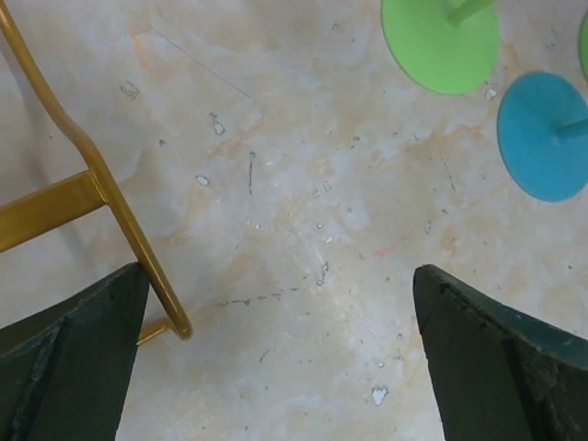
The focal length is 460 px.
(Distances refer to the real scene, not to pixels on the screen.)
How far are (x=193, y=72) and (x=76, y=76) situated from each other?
0.047 meters

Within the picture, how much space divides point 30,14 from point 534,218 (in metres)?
0.264

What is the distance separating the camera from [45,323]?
0.095 meters

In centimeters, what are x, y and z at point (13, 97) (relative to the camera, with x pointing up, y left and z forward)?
(4.7, 10.7, 17.1)

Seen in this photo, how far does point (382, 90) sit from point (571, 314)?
16.8 centimetres

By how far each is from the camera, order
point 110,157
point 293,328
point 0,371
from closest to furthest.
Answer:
point 0,371 → point 110,157 → point 293,328

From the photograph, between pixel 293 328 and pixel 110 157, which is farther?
pixel 293 328

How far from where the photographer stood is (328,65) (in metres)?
0.221

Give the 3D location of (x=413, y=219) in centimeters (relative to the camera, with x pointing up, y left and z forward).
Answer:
(0.0, -5.9, 23.2)

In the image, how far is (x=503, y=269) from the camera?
0.822ft

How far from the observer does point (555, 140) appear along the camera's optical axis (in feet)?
0.872

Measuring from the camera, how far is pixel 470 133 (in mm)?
248

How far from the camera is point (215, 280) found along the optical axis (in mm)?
195

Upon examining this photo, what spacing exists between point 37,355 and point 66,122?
0.395ft

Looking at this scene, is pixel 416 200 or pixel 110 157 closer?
pixel 110 157

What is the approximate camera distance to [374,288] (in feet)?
0.728

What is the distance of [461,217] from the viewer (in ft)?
0.796

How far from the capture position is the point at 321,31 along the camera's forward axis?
0.220 m

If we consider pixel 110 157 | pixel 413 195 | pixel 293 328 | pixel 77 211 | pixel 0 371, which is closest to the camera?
pixel 0 371

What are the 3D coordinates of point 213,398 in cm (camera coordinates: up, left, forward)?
(-7.4, 3.3, 19.2)

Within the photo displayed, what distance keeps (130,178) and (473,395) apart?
145 millimetres

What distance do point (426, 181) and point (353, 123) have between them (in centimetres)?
4.8

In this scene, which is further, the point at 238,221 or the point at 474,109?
the point at 474,109
